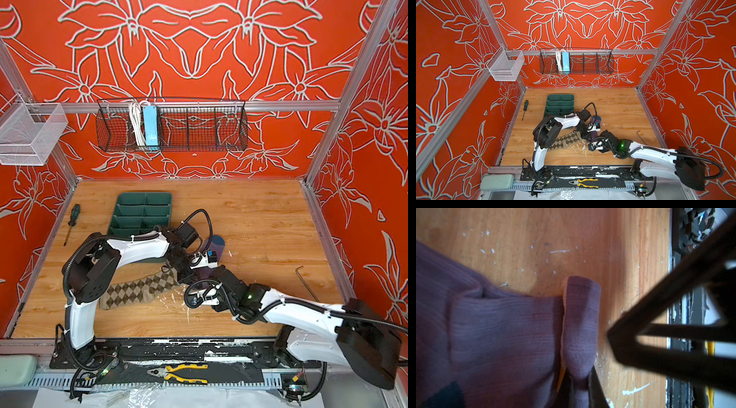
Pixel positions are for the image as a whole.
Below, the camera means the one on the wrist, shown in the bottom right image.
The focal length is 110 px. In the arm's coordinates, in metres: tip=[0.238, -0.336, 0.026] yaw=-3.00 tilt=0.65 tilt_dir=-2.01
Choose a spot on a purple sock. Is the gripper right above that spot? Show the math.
Purple sock: pixel (506, 329)
Going straight down, the gripper lands at: (571, 361)
Error right in the picture ~ -0.053 m
Error up in the picture ~ 0.034 m
Picture right, in the arm's axes = (cos(yaw), sin(yaw)) = (cos(-3.00), sin(-3.00)) = (-0.990, -0.141)
Picture up, in the arm's axes = (-sin(yaw), cos(yaw)) = (0.141, -0.990)
Move = error right * picture right + error up * picture up = -0.053 * (-0.990, -0.141) + 0.034 * (0.141, -0.990) = (0.057, -0.026) m
Goal = tip + move = (0.238, -0.336) + (0.057, -0.026) = (0.295, -0.362) m
Distance to move = sqrt(0.057**2 + (-0.026)**2) = 0.063 m
Lined up (within 0.02 m)? 0.063 >= 0.02, so no
